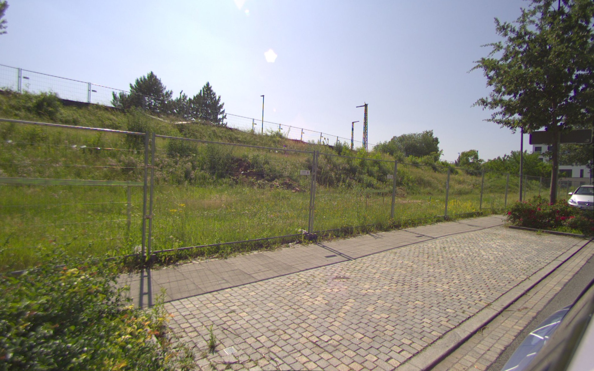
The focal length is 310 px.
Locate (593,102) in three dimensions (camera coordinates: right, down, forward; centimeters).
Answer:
(890, -227, 911)

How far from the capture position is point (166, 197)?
32.2 ft

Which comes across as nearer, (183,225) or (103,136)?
(183,225)

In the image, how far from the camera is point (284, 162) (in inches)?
825

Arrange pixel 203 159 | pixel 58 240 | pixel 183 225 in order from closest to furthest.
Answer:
pixel 58 240
pixel 183 225
pixel 203 159

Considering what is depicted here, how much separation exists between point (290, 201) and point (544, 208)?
27.8ft

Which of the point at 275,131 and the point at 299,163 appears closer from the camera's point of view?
the point at 299,163

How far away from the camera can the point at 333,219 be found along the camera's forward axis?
7.96 meters

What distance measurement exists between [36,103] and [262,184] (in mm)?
13943

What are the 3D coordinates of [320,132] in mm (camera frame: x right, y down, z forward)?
(3457, -5910, 38190)

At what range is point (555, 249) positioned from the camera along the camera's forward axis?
7.06 m

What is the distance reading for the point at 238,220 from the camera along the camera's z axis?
7.39 m

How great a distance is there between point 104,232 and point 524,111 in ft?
43.1

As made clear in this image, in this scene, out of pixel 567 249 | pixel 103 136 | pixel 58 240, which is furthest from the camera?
pixel 103 136

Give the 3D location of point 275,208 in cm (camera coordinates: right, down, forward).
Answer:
(-62, 88, 1064)

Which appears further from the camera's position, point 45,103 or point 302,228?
point 45,103

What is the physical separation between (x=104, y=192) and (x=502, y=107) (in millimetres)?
13328

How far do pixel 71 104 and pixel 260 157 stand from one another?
1275 centimetres

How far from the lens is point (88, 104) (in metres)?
20.4

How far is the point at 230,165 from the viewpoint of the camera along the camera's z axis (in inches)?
679

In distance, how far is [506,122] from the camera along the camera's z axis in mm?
12377

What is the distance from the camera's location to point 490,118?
41.5 feet

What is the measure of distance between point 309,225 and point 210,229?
2.71 meters
